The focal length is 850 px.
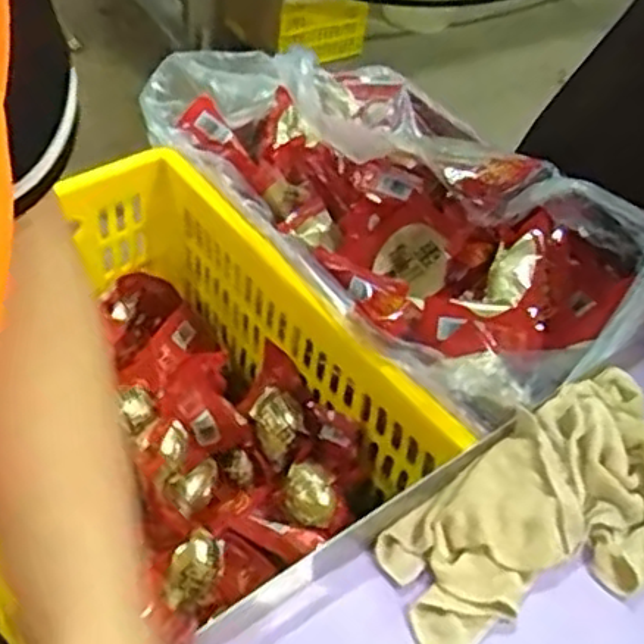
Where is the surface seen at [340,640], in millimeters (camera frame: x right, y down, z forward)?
(11, 181, 493)

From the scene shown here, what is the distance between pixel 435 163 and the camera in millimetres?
759

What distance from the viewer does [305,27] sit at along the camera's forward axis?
80.27 inches

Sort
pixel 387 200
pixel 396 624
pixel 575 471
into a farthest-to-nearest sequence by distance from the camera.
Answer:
pixel 387 200 > pixel 575 471 > pixel 396 624

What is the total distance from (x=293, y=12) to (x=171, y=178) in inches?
53.51

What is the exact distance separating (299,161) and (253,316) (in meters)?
0.160

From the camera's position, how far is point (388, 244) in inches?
30.88

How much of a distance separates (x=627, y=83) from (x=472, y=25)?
1.902m

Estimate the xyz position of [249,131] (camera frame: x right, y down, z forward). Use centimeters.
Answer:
(-7.7, -20.2, 88.8)

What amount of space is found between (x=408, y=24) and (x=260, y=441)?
2164mm

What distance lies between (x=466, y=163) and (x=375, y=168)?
9.5 centimetres

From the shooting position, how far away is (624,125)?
2.563 feet

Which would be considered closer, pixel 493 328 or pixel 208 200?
pixel 493 328

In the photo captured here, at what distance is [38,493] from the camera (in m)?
0.311

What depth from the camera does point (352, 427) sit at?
2.382 feet

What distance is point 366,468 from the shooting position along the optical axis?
0.735m

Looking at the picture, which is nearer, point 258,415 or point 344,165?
point 258,415

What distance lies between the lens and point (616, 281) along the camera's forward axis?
0.749 meters

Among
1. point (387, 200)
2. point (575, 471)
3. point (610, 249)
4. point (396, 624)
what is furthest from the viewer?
point (387, 200)

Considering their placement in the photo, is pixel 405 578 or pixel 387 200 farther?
pixel 387 200

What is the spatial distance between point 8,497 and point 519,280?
0.486m

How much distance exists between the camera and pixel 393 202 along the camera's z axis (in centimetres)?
80.9

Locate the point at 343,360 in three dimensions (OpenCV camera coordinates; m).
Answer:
(0.018, 0.032, 0.703)
